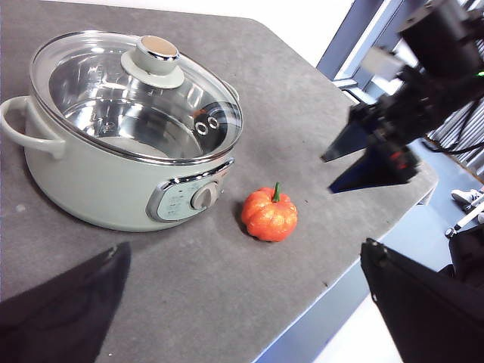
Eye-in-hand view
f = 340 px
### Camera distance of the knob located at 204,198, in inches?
15.8 in.

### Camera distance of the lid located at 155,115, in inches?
19.0 in.

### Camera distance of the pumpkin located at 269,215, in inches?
19.0 in.

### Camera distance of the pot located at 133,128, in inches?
19.8 in.

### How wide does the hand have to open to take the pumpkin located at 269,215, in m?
0.078 m.

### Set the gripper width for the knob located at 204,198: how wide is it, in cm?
3.8 cm.

